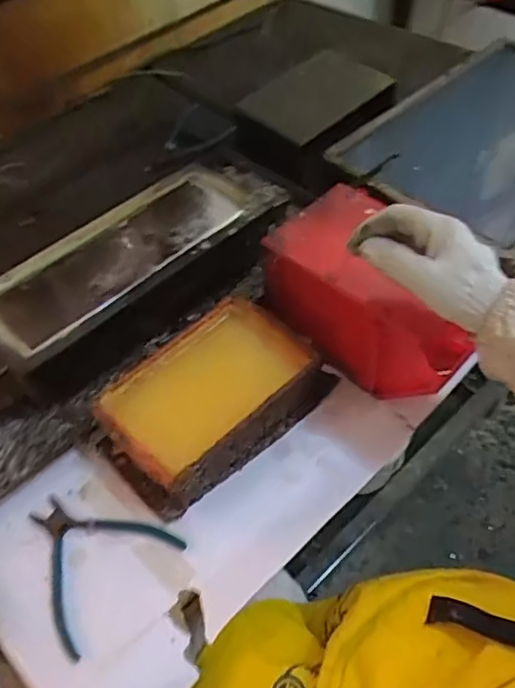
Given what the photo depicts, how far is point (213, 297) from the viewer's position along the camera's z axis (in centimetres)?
75.0

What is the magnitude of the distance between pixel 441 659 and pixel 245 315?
1.176 feet

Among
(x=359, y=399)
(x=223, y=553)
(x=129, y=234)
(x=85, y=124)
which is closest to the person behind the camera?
(x=223, y=553)

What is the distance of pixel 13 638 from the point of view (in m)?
0.498

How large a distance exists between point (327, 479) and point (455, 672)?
191 millimetres

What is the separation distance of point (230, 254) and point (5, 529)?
38.7cm

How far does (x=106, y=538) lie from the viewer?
1.796ft

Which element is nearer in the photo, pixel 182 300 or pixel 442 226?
pixel 442 226

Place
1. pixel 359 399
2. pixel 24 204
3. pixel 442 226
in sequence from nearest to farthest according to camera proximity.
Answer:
pixel 442 226 < pixel 359 399 < pixel 24 204

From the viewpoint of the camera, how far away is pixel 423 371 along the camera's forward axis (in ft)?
1.809

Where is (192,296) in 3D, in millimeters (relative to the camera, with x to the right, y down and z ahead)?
(-82, -59, 743)

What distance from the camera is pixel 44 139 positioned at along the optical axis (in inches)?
41.02

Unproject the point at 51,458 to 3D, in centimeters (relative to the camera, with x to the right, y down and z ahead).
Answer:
(-21.0, 11.6, 60.5)

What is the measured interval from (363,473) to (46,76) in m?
0.953

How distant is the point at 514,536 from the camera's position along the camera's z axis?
129.8 cm

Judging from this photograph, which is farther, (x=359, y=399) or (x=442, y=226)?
(x=359, y=399)

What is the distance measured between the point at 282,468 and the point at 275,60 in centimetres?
77.2

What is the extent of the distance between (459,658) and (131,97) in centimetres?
99.4

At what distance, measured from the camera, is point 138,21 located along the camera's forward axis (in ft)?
3.583

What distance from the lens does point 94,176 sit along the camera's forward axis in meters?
0.890

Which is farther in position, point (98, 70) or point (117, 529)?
point (98, 70)

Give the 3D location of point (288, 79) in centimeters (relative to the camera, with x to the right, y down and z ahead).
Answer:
(5.0, -43.3, 97.5)

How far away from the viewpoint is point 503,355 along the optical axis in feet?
1.430
